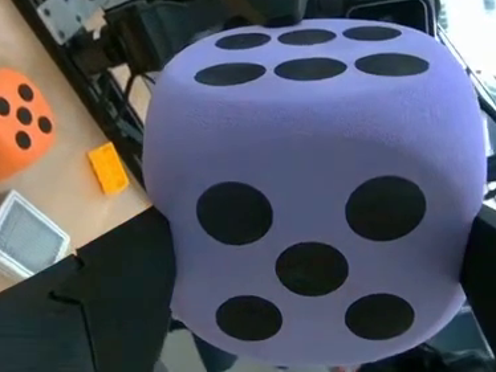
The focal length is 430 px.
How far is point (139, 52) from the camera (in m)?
0.552
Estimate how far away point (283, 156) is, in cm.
8.4
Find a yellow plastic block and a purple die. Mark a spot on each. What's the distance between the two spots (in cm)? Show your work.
Yellow plastic block: pixel (104, 158), depth ≈ 57.3 cm
Purple die: pixel (316, 151), depth ≈ 8.3 cm
Gap in the image plane ≈ 23.7 cm
Depth gap = 57.3 − 8.3 = 49.0 cm
Distance = √(gap in the image plane² + depth gap²) = √(23.7² + 49.0²) = 54.4 cm
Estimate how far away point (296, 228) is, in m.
0.089
